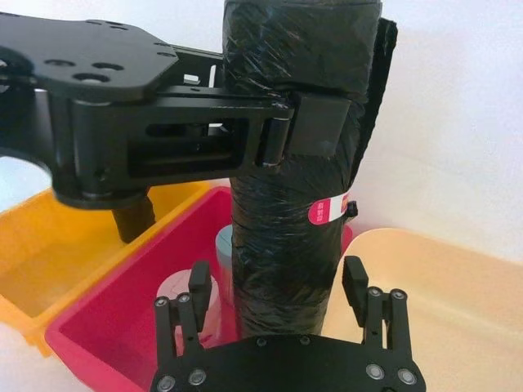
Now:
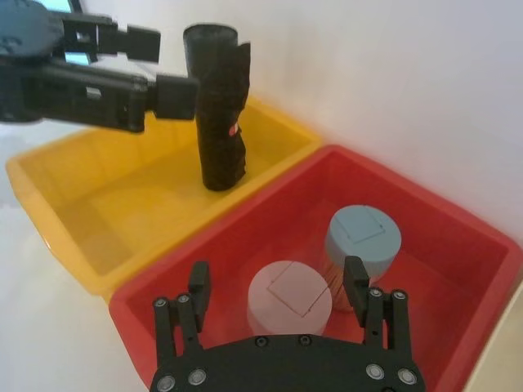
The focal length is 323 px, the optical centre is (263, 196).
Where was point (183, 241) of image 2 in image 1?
[106, 275]
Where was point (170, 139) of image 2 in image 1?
hidden
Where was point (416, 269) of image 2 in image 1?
hidden
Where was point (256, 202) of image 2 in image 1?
[164, 236]
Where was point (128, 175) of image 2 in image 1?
[48, 242]
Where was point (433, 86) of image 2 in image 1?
hidden
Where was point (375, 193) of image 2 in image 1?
hidden
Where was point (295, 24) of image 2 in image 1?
hidden
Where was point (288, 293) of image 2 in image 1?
[191, 288]
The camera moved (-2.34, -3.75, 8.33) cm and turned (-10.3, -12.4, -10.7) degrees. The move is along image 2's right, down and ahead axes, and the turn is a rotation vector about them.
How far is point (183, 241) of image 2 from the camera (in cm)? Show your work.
In image 1: (106, 275)
Lens distortion: small
With the camera's turn undone = (106, 275) rotated by (10.3, 12.4, 10.7) degrees = (182, 191)
Parallax in y = 191 - 241 = -50 px
Pixels from centre = 191 - 196 = -5 px
Depth = (focal length * move down - pixels from centre * move ahead) / parallax = (323 * (-3.75) - (-5) * 8.33) / (-50) = (-1211.25 - (-41.65)) / (-50) = -1169.6 / (-50) = 23.4 cm
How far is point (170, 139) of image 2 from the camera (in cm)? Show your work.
In image 1: hidden, so can't triangulate
Depth by eye ≈ 38.4 cm
